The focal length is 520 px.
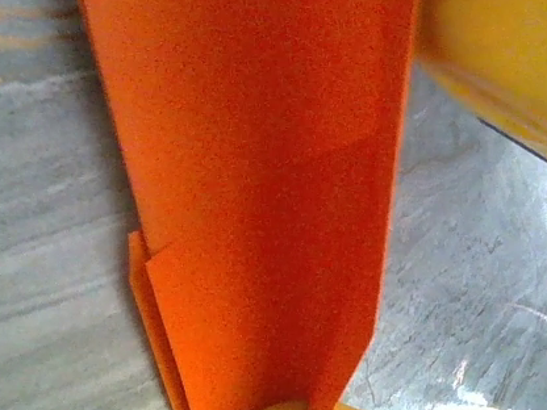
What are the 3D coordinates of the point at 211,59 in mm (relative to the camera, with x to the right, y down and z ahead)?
(-8, -18, 68)

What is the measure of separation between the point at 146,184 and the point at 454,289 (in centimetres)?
11.2

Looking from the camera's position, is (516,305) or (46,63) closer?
(46,63)

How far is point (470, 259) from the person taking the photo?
0.15m

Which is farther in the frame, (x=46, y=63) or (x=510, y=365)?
(x=510, y=365)

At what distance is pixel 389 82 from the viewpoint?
0.08 m

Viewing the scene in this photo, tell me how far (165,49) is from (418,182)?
0.08m

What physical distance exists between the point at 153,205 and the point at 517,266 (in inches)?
6.62

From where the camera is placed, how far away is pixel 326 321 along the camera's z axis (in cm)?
8.7

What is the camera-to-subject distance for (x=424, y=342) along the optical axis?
137 mm

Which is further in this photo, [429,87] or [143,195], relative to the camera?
[429,87]

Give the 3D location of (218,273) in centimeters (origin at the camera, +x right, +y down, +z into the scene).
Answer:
(-0.8, 1.0, 7.5)

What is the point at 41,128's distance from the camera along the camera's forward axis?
5.7 centimetres

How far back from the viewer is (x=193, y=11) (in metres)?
0.07

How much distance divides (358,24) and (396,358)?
0.278 ft

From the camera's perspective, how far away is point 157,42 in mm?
63

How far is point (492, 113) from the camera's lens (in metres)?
0.07

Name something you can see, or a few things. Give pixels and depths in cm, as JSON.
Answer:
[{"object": "paper", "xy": [266, 157], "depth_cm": 7.6}]
